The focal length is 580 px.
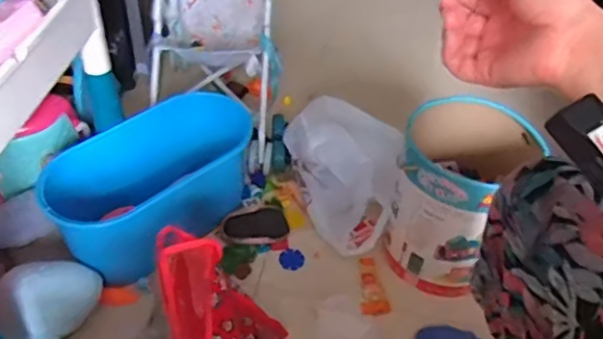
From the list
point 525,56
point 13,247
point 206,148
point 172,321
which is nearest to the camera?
point 525,56

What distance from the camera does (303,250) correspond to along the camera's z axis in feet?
3.65

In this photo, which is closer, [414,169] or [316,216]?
[414,169]

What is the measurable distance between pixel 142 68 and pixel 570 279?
1138 millimetres

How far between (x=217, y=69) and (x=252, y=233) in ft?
1.36

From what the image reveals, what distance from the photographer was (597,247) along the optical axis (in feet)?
1.53

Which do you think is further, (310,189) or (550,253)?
(310,189)

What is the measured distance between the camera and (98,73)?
3.141 ft

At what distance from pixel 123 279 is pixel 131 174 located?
0.22 m

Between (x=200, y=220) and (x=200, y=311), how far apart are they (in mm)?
365

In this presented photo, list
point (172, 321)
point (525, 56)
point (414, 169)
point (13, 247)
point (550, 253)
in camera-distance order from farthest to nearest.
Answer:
point (13, 247)
point (414, 169)
point (172, 321)
point (550, 253)
point (525, 56)

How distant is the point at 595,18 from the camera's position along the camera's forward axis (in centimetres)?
39.1

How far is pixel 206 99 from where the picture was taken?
112.3cm

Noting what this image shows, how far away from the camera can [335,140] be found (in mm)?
1129

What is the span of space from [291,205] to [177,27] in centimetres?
47.5

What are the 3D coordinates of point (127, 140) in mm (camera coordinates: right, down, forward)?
(-328, -55, 1092)

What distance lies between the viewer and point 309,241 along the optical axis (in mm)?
1123

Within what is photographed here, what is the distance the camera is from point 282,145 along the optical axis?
4.025ft

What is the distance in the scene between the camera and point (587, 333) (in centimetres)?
46.6

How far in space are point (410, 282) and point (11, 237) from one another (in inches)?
28.58

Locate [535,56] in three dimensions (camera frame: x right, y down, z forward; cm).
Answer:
(16.4, -8.0, 40.7)

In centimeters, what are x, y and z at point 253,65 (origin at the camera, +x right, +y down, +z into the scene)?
(-10.5, -22.9, 128.1)

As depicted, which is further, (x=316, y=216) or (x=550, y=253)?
(x=316, y=216)
